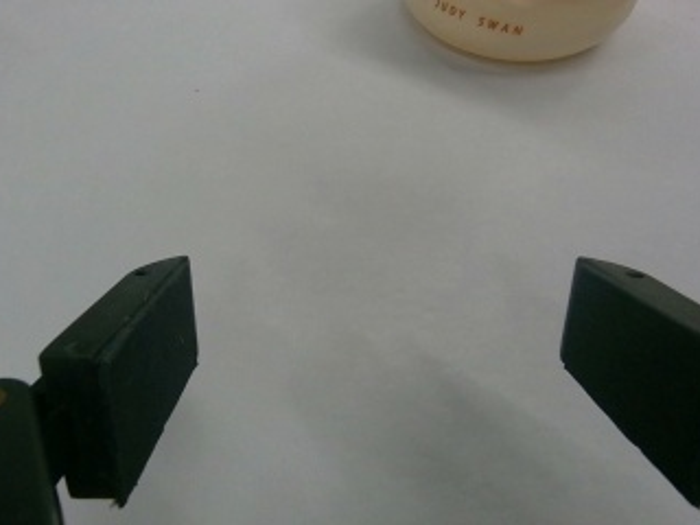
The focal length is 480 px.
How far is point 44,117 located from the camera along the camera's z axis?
18.8 cm

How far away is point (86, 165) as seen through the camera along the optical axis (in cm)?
17.4

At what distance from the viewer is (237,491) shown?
4.51 inches

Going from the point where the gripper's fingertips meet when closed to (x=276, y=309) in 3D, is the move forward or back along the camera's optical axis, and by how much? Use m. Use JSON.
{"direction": "forward", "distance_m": 0.029}

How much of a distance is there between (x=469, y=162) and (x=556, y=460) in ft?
0.334

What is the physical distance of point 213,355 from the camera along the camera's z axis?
13.4 centimetres

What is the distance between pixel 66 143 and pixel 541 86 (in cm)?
19.1

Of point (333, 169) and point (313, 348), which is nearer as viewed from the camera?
point (313, 348)

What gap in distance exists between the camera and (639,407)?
81 mm

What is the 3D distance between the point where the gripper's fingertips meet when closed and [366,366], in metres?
0.028

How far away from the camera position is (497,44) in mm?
192

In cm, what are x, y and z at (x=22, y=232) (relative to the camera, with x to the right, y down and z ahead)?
(-11.1, -1.0, 15.6)

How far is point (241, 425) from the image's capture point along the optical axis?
12.3cm

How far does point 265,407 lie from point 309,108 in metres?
0.120

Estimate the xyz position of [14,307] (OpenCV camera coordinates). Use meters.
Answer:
(-0.103, 0.014, 0.141)

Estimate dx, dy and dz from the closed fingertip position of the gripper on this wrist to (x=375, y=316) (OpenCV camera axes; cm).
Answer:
(0.2, 0.7, 2.8)

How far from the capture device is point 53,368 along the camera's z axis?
0.199 ft

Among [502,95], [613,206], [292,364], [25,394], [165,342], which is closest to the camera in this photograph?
[25,394]

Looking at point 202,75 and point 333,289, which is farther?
point 202,75

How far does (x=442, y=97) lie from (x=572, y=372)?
13.1 centimetres

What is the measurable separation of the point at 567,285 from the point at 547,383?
0.109ft

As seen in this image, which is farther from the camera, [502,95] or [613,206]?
[502,95]

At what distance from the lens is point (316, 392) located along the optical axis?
0.419ft

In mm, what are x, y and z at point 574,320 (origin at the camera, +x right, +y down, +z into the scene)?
(45, 12, 98)

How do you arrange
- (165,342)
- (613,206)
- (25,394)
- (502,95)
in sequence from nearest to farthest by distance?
(25,394), (165,342), (613,206), (502,95)

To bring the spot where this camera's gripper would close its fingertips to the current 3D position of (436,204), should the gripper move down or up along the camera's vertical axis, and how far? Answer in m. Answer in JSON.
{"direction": "up", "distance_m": 0.028}

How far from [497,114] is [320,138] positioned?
0.070 metres
